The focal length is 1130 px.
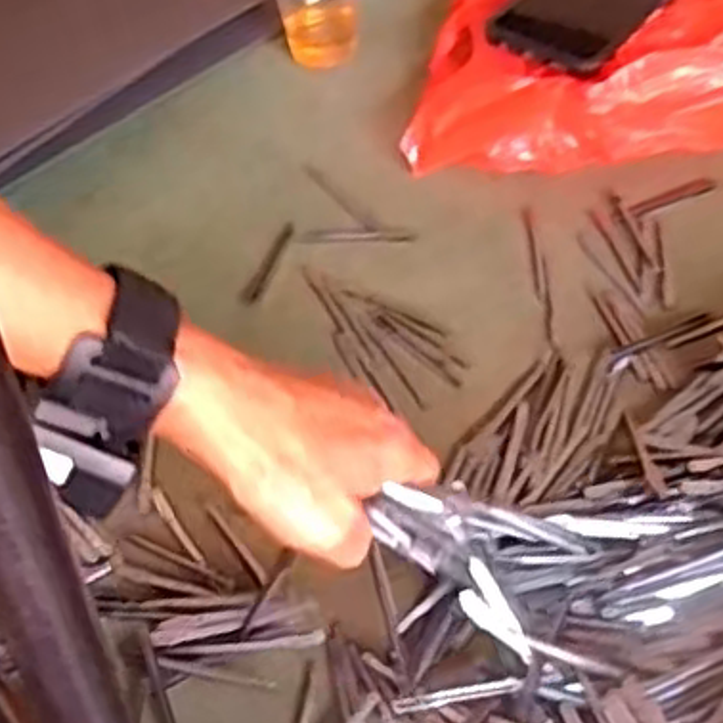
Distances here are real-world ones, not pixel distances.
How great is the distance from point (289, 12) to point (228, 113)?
0.085 meters

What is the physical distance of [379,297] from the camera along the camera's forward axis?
60.3cm

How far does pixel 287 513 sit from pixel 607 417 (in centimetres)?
21.1

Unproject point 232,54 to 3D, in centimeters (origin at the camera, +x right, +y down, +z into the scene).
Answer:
(-8.4, -20.1, 75.1)

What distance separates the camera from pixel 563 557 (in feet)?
1.537

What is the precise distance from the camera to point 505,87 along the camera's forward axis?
2.129 ft

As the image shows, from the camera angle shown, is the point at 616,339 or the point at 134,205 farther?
the point at 134,205

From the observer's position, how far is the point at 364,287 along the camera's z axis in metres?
0.608

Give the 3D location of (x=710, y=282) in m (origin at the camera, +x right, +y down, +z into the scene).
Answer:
(0.186, -0.042, 0.593)

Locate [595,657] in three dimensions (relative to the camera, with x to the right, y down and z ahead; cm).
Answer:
(9.3, 11.7, 44.2)

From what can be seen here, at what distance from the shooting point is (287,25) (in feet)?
2.452

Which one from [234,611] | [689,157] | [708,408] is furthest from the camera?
[689,157]

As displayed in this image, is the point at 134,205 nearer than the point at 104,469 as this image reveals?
No

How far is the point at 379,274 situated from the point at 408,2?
0.882ft

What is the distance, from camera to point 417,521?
1.423 feet

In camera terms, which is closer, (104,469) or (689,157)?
(104,469)

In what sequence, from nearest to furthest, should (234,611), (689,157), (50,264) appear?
(50,264) < (234,611) < (689,157)

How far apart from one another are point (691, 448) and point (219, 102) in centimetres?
37.9

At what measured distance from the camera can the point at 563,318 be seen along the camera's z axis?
58.5 centimetres

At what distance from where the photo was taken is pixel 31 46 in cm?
80.6

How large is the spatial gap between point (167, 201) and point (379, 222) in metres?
0.125

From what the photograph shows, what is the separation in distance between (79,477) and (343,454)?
0.092 meters

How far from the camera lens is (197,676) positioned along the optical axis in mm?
465
